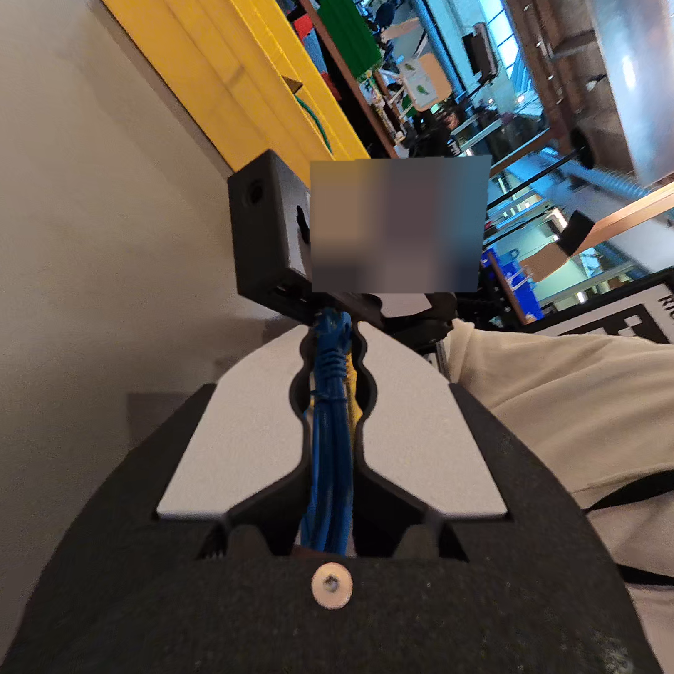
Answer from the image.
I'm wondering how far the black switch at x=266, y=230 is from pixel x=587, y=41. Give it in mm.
6242 mm

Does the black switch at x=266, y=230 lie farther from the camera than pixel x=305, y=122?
no

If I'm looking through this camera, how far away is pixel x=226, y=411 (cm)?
8.4 cm

